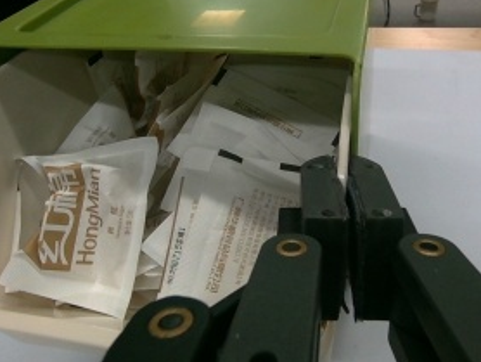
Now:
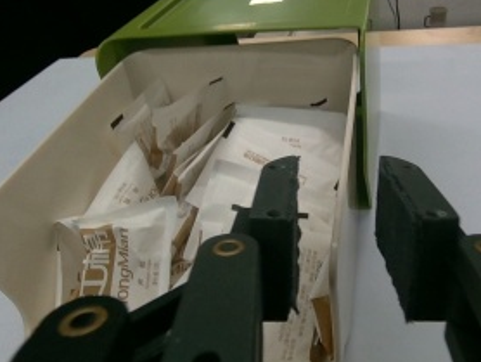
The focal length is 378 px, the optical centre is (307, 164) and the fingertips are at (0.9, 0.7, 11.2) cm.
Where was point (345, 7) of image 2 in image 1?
[335, 11]
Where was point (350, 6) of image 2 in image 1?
[341, 11]
